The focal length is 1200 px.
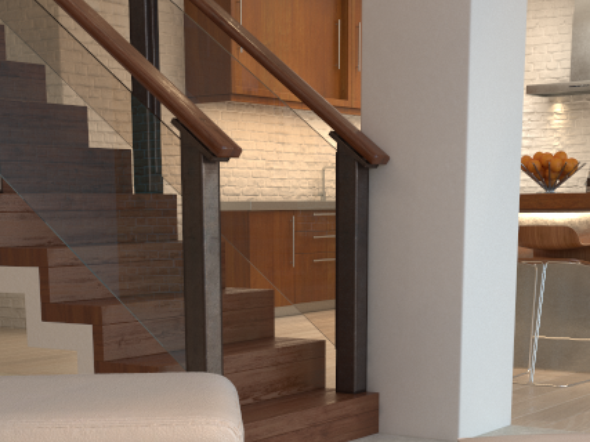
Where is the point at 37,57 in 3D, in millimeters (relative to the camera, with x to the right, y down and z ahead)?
(-879, -542, 4332)

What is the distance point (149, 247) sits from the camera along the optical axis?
4.06 metres

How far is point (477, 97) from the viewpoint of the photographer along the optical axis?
177 inches

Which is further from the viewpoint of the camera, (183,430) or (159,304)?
(159,304)

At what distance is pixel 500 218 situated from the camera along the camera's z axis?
15.4ft

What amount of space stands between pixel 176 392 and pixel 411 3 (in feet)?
8.44

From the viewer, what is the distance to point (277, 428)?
410 cm

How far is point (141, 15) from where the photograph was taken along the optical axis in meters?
5.20

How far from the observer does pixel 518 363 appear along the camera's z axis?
6.59 m

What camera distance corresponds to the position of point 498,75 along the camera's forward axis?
4.63m

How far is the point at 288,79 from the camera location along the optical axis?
4769 mm

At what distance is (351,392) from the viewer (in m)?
4.62

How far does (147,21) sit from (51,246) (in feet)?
3.79

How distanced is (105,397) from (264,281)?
290 inches

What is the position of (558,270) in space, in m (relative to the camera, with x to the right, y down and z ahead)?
(1.38, 0.26, 6.47)

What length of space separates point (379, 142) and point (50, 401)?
259cm

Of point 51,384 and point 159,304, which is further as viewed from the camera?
point 159,304

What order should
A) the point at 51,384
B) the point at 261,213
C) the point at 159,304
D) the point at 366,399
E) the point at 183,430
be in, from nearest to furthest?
the point at 183,430 → the point at 51,384 → the point at 159,304 → the point at 366,399 → the point at 261,213

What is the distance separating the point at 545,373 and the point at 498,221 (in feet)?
6.39

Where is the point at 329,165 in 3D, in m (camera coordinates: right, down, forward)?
(0.13, -0.20, 4.72)

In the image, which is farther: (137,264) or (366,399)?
(366,399)

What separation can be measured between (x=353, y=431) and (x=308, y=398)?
0.69ft

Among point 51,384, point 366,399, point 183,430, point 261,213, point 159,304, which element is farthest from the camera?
point 261,213
